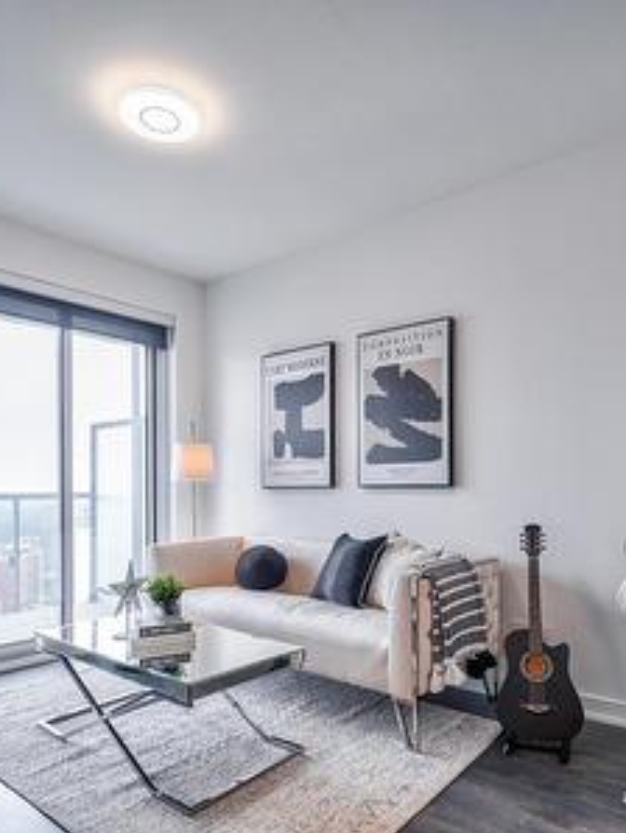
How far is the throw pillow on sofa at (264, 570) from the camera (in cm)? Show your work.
Endpoints: (234, 567), (288, 567)
Real size ≈ 32.4 cm
Size in pixels = 288 - 234 = 54 px
Focal length ≈ 570 px
Depth = focal length * real size / size in pixels = 570 * 32.4 / 54 = 342.0 cm
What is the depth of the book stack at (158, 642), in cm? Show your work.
Endpoints: (129, 640), (195, 640)
Real size ≈ 25.1 cm
Size in pixels = 195 - 129 = 66 px
Depth = focal length * real size / size in pixels = 570 * 25.1 / 66 = 216.8 cm
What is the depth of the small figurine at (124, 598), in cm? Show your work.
Endpoints: (133, 562), (119, 636)
Real size ≈ 33.1 cm
Size in pixels = sqrt((133 - 119)^2 + (636 - 562)^2) = 75 px
Depth = focal length * real size / size in pixels = 570 * 33.1 / 75 = 251.6 cm
